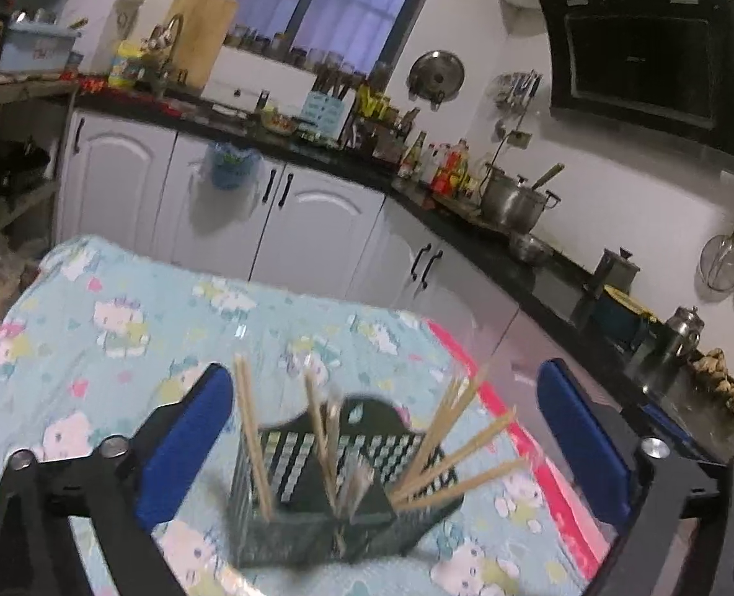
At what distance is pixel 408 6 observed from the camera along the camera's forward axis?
1.60m

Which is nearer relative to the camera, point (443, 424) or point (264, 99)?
point (443, 424)

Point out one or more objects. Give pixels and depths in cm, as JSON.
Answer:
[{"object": "dark green perforated utensil holder", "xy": [318, 498], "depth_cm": 26.7}]

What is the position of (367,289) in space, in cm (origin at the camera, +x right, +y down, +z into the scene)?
(0.4, -3.4, 145.6)

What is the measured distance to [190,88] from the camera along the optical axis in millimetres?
1415

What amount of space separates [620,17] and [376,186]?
111.6 centimetres

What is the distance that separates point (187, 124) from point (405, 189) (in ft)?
2.79

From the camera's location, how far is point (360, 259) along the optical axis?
1.54 meters

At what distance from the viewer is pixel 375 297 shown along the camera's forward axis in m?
1.39

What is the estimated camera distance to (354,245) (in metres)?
1.50

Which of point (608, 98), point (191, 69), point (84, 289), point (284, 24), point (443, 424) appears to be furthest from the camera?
point (284, 24)

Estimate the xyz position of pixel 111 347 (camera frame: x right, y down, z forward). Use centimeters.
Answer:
(-31.8, 6.9, 39.8)

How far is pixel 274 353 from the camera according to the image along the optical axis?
54.0 centimetres

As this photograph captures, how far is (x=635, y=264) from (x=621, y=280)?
5.37 inches

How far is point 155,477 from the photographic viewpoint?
2.70 inches

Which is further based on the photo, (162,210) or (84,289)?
(162,210)

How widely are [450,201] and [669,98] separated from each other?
840 millimetres

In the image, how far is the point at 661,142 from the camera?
3.041 ft
